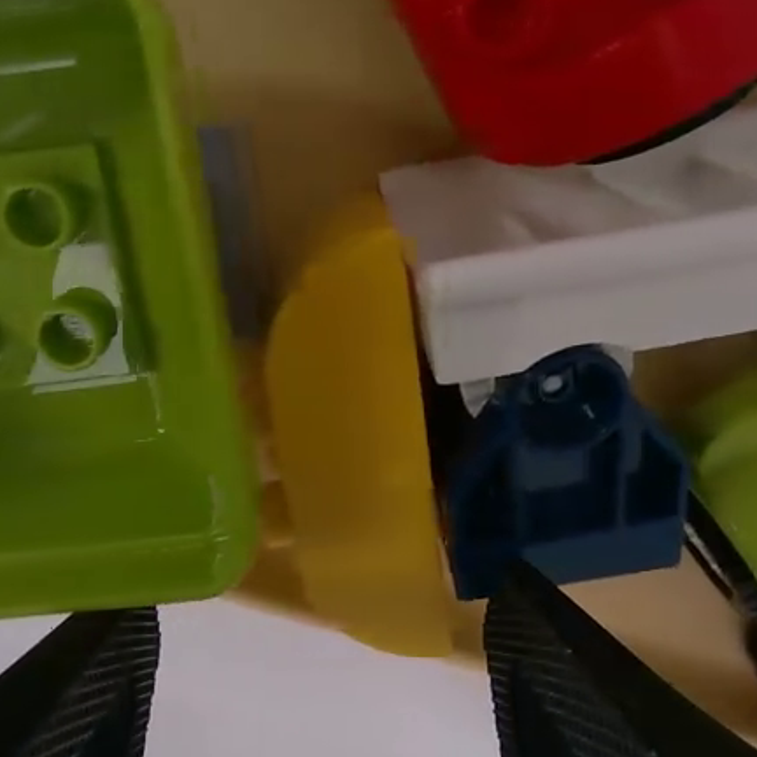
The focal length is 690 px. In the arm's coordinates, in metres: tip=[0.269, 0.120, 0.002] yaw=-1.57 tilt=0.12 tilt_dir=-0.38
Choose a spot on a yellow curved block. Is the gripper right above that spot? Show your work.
Yellow curved block: pixel (342, 356)
Going straight down, the gripper lands at: (322, 590)
Gap right in the picture ≈ 0.003 m
Gap up in the picture ≈ 0.035 m
Picture right, in the arm's axes = (cos(yaw), sin(yaw)) = (cos(-1.57), sin(-1.57)) = (0.001, -1.000)
Picture up, in the arm's axes = (-sin(yaw), cos(yaw)) = (1.000, 0.001)
Move = gap right * picture right + gap up * picture up = 0.003 * (0.001, -1.000) + 0.035 * (1.000, 0.001) = (0.035, -0.003) m
Target = tip + move = (0.269, 0.120) + (0.035, -0.003) = (0.304, 0.117) m
Length of the move = sqrt(0.035^2 + (-0.003)^2) = 0.035 m
Lined up (within 0.02 m)? 0.035 >= 0.02, so no
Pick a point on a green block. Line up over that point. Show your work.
Green block: pixel (42, 226)
Going straight down, the gripper lands at: (322, 590)
Gap right in the picture ≈ -0.037 m
Gap up in the picture ≈ 0.050 m
Picture right, in the arm's axes = (cos(yaw), sin(yaw)) = (cos(-1.57), sin(-1.57)) = (0.001, -1.000)
Picture up, in the arm's axes = (-sin(yaw), cos(yaw)) = (1.000, 0.001)
Move = gap right * picture right + gap up * picture up = -0.037 * (0.001, -1.000) + 0.050 * (1.000, 0.001) = (0.050, 0.037) m
Target = tip + move = (0.269, 0.120) + (0.050, 0.037) = (0.319, 0.157) m
Length of the move = sqrt(0.050^2 + 0.037^2) = 0.062 m
Lined up already (within 0.02 m)? 0.062 >= 0.02, so no
